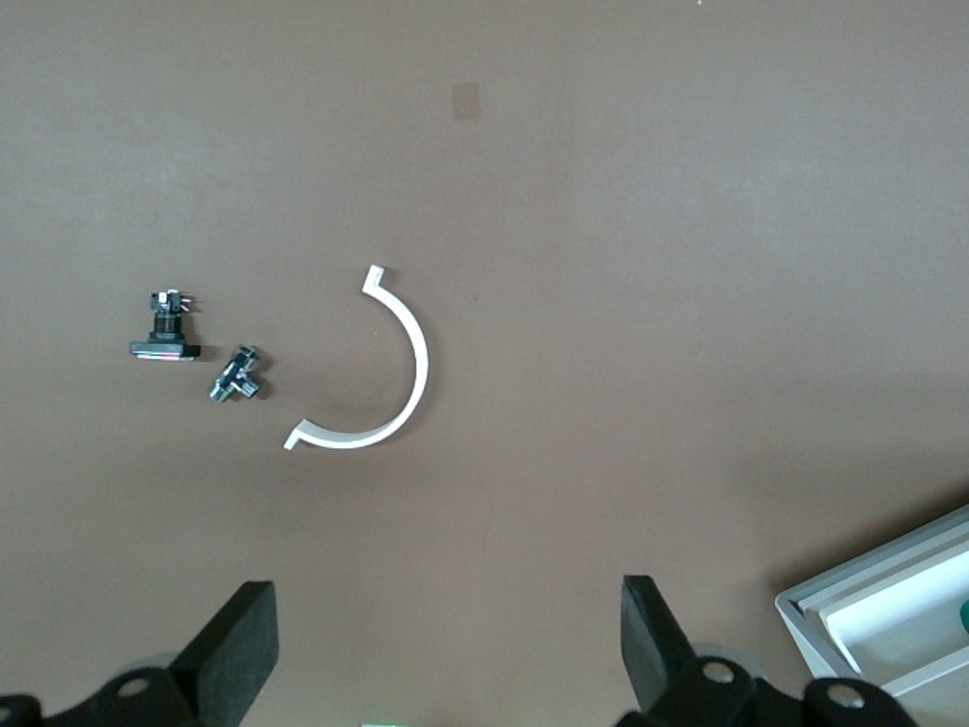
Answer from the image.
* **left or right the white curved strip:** Left
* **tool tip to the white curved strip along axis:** 39.8 cm
